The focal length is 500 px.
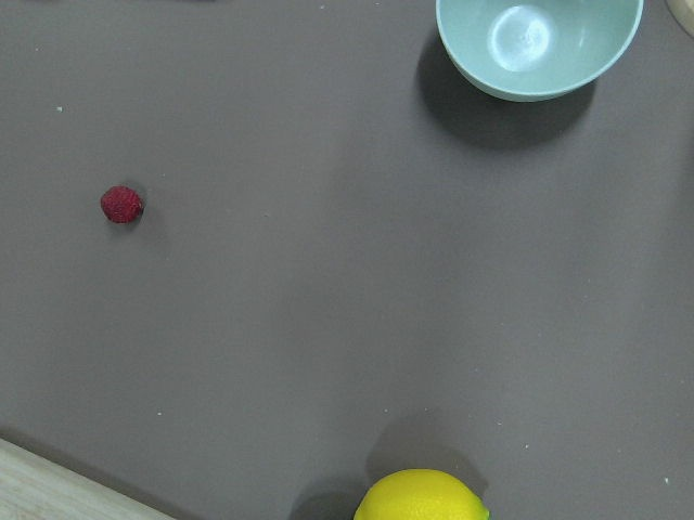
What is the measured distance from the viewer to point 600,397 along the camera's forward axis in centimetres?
36.5

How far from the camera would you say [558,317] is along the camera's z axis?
1.225 feet

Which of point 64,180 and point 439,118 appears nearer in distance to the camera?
point 439,118

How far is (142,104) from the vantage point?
444 mm

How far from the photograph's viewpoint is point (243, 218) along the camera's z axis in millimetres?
421

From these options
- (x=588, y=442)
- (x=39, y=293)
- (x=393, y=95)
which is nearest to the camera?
(x=588, y=442)

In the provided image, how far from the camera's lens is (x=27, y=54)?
0.467 m

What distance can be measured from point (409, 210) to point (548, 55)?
0.155m

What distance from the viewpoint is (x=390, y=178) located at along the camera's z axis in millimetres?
402

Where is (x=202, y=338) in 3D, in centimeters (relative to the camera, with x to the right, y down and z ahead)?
(-12.2, 6.7, 42.0)

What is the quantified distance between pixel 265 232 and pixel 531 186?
8.44 inches

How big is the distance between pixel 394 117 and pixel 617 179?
175 millimetres

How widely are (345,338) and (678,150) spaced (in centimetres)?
28.6

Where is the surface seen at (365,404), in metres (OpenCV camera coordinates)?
(0.014, 0.115, 0.393)

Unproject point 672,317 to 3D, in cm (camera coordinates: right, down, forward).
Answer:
(23.4, 4.3, 36.0)

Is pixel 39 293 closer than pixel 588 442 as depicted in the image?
No

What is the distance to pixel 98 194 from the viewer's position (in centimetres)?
44.5

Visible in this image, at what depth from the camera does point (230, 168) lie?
0.426 meters

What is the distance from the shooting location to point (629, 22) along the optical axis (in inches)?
12.98

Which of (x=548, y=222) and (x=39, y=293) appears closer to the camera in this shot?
(x=548, y=222)

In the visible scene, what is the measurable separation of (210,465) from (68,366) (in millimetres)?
154

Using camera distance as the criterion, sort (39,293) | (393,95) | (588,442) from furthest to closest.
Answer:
(39,293), (393,95), (588,442)

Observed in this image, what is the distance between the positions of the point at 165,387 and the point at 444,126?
1.033ft
